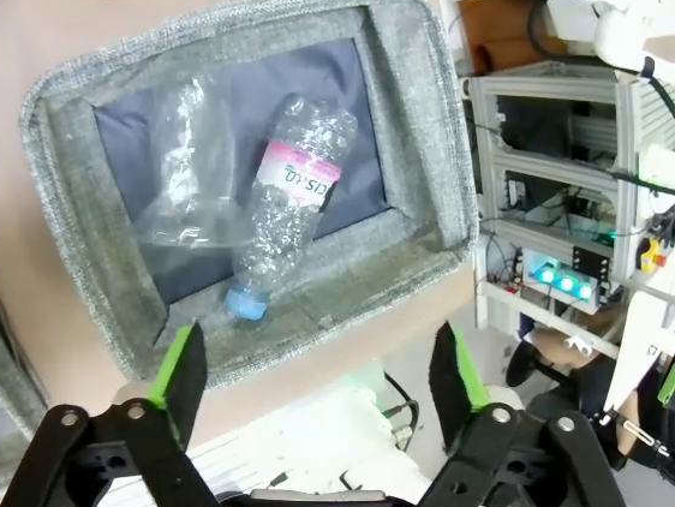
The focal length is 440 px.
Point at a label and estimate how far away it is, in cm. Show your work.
Location: (305, 176)
Edge pixels: (263, 158), (329, 190)
Apparent size = √((329 - 263)² + (190 - 158)²) = 73 px
Actual size ≈ 5.3 cm
Depth = focal length · actual size / apparent size = 440 · 5.3 / 73 = 31.9 cm
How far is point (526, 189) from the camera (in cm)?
150.8
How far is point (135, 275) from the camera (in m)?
0.307
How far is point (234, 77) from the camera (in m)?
0.302
